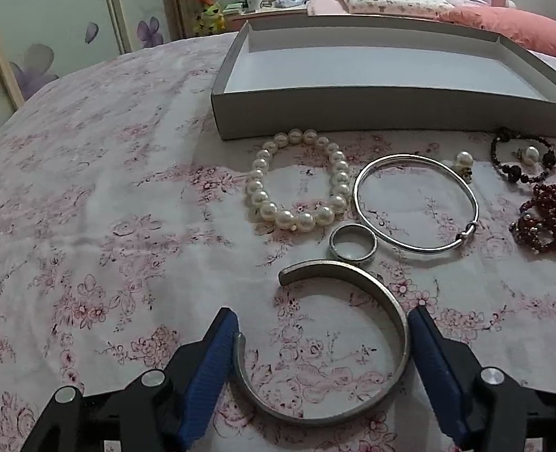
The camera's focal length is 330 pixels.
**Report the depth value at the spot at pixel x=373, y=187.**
The spot at pixel x=373, y=187 sits about 17.0 centimetres away.

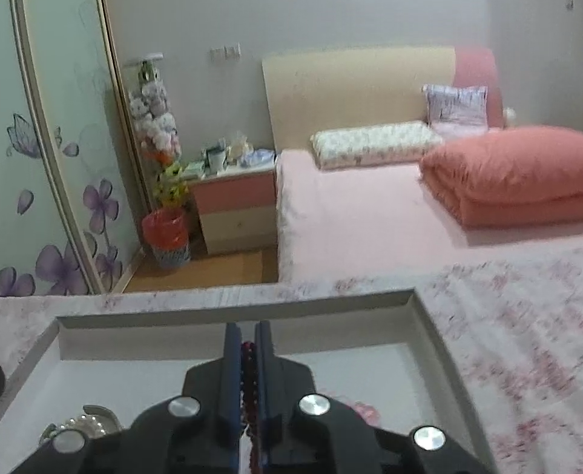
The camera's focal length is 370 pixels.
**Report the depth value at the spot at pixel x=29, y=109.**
The spot at pixel x=29, y=109 sits about 119.1 centimetres away.

